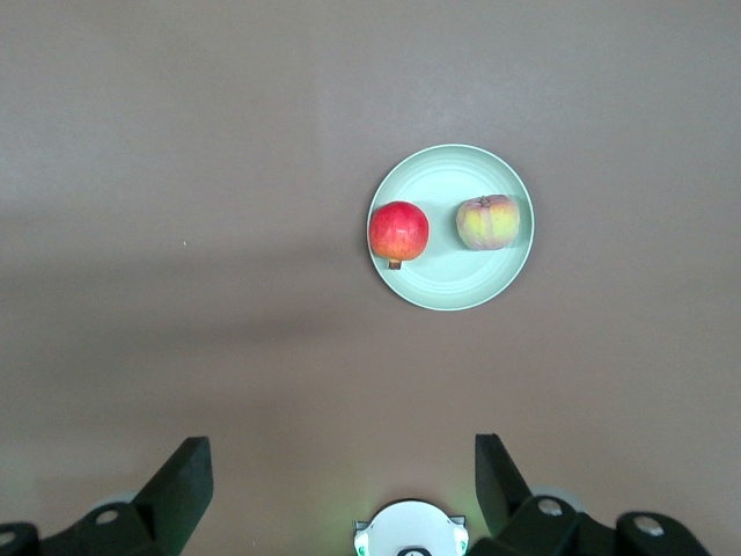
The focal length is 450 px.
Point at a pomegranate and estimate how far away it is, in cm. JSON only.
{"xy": [398, 231], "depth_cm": 55.2}
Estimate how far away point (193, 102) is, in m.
0.594
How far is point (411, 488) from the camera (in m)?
0.727
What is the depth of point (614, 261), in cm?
63.9
